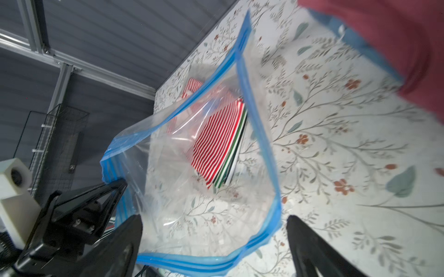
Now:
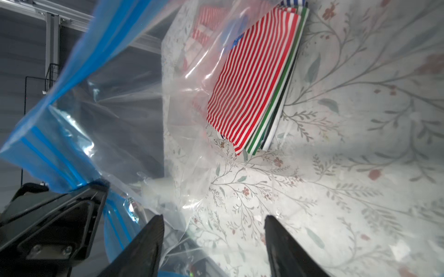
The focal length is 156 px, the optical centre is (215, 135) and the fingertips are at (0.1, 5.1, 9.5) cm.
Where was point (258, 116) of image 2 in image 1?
[222, 159]
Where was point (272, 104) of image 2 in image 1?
[231, 152]
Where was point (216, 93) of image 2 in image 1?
[197, 142]
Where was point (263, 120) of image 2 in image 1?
[225, 163]
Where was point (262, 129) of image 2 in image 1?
[224, 169]
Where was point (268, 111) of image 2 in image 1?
[228, 157]
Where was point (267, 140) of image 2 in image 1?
[229, 177]
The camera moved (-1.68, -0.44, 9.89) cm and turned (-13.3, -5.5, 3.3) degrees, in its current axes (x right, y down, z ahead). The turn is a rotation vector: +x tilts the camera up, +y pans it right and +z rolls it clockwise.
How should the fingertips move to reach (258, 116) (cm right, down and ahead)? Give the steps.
In image 1: (222, 159)
Lens distortion: small
Corrected for the turn = (222, 159) rotated by (13.3, 5.5, -3.3) degrees = (237, 122)
Disparity in x = 237 - 258 = -21 px
Pixels from centre = 237 - 215 = 22 px
Depth = (focal length * move right - pixels from centre * move ahead) / disparity = (156 * (-1.68) - 22 * 9.89) / (-21) = (-262.08 - 217.58) / (-21) = -479.66 / (-21) = 22.8 cm
Right of the camera = (x - centre x) * depth / focal length = (258 - 215) * 22.8 / 156 = 6.3 cm
Down from the camera = (y - centre y) * depth / focal length = (116 - 135) * 22.8 / 156 = -2.8 cm
Offset = (right, down, depth) - fingertips = (6.3, -2.8, 22.8) - (0.1, 5.1, 9.5) = (6.2, -7.9, 13.3) cm
Would closing now pinch that exact spot? no
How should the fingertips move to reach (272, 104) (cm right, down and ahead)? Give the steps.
In image 1: (231, 152)
Lens distortion: small
Corrected for the turn = (231, 152) rotated by (13.3, 5.5, -3.3) degrees = (246, 114)
Disparity in x = 246 - 272 = -26 px
Pixels from centre = 246 - 215 = 31 px
Depth = (focal length * move right - pixels from centre * move ahead) / disparity = (156 * (-1.68) - 31 * 9.89) / (-26) = (-262.08 - 306.59) / (-26) = -568.67 / (-26) = 21.9 cm
Right of the camera: about 8.1 cm
Down from the camera: about -4.1 cm
Offset = (right, down, depth) - fingertips = (8.1, -4.1, 21.9) - (0.1, 5.1, 9.5) = (8.0, -9.2, 12.4) cm
Would closing now pinch that exact spot? no
